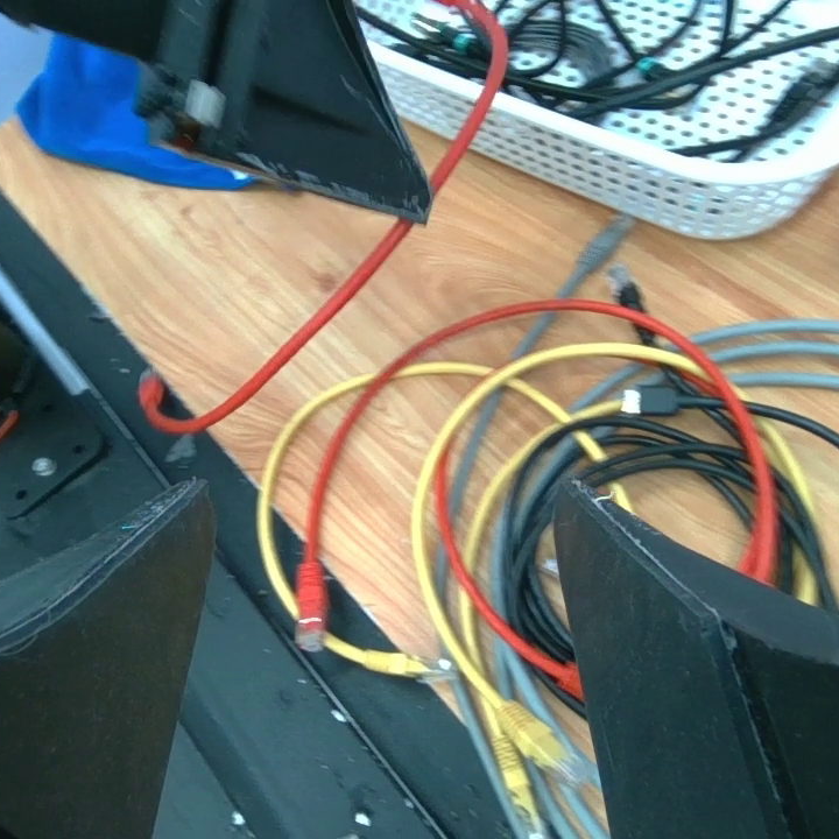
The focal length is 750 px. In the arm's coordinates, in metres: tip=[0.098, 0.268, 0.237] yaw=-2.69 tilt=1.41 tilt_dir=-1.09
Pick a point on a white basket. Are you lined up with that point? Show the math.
White basket: pixel (698, 183)
Going straight down, the gripper lands at: (476, 696)
Offset right in the picture ~ 0.131 m
Offset up in the picture ~ 0.229 m
Picture right, in the arm's axes = (cos(yaw), sin(yaw)) = (cos(-2.69), sin(-2.69)) = (-0.900, -0.436)
Picture up, in the arm's axes = (-sin(yaw), cos(yaw)) = (0.436, -0.900)
Move = offset right * picture right + offset up * picture up = 0.131 * (-0.900, -0.436) + 0.229 * (0.436, -0.900) = (-0.018, -0.263) m
Target = tip + move = (0.098, 0.268) + (-0.018, -0.263) = (0.080, 0.005) m
Length of the move = sqrt((-0.018)**2 + (-0.263)**2) = 0.264 m
Lined up (within 0.02 m)? 0.264 >= 0.02, so no
